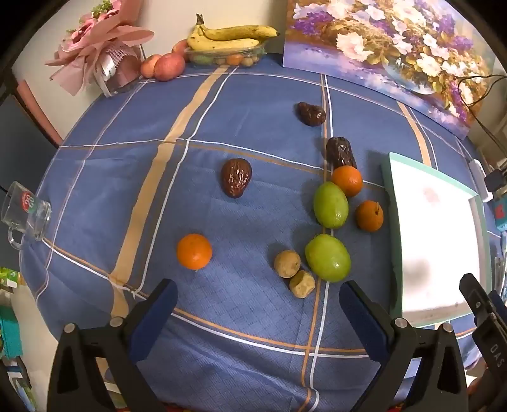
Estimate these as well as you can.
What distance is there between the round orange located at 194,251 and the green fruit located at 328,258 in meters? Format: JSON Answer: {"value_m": 0.120}
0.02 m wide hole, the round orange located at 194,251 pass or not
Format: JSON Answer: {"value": false}
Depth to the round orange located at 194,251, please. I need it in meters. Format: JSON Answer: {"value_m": 0.169}
